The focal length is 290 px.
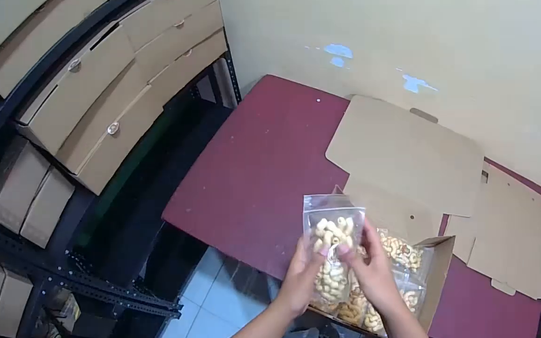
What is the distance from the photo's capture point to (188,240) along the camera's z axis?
1389 mm

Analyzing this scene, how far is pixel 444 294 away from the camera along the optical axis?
0.593 m

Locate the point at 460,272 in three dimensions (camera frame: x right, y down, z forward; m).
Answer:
(0.508, 0.277, 0.618)

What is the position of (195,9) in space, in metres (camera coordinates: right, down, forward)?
(-0.229, -0.452, 0.710)

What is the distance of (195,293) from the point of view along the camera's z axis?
1.390 metres

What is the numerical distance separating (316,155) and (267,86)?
37.0cm

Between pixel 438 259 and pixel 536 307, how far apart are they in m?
0.418

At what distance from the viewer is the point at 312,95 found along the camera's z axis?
1.009 m

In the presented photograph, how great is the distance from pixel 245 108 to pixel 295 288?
2.473ft

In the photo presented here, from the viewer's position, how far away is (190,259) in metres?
1.387

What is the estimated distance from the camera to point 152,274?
1.316 meters

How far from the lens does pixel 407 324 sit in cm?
32.6

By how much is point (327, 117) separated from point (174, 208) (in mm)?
555

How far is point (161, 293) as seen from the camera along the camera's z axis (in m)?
1.305

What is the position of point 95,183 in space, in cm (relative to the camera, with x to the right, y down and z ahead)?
(-44.6, 2.4, 62.7)

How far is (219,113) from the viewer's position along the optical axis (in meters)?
1.480

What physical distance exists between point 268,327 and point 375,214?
49.1 centimetres
